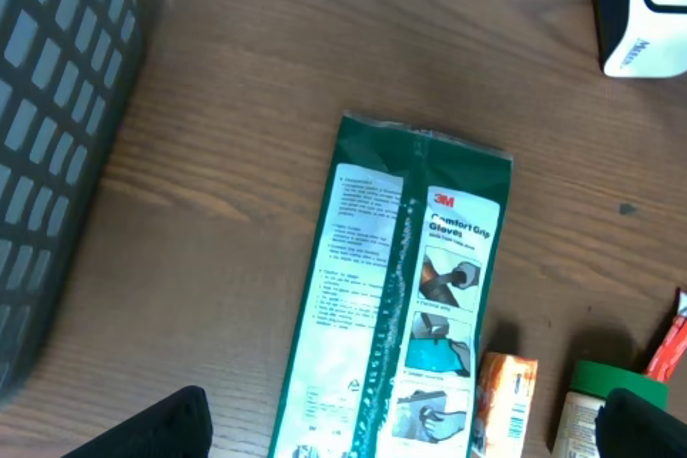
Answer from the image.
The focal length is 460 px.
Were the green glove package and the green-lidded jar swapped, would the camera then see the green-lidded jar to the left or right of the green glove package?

Left.

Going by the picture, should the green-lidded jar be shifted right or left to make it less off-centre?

Left.

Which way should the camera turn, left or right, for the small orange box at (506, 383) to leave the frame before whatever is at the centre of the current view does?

Left.

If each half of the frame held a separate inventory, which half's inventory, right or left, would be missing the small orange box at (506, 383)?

Left.

